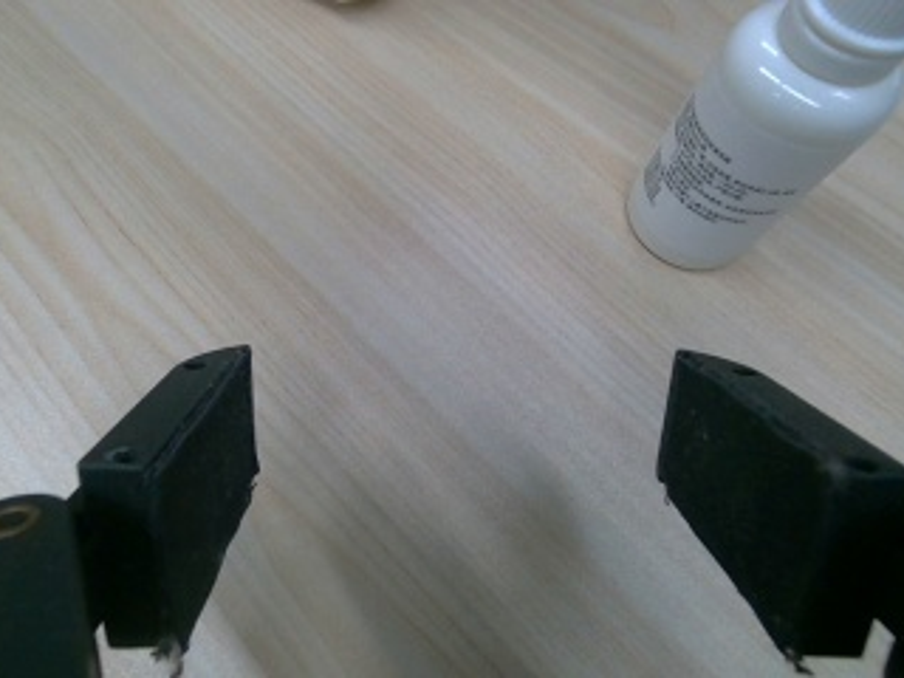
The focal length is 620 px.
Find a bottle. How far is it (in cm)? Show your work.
Position in the image: (775, 134)
Edges: (709, 70), (845, 158)
Span in pixels = √((845 − 709)² + (158 − 70)²) = 162 px
Actual span ≈ 2.8 cm
Depth = focal length × actual span ÷ span in pixels = 620 × 2.8 ÷ 162 = 10.7 cm
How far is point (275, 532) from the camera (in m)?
0.121
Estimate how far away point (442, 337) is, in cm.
13.8
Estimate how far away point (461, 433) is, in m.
0.130
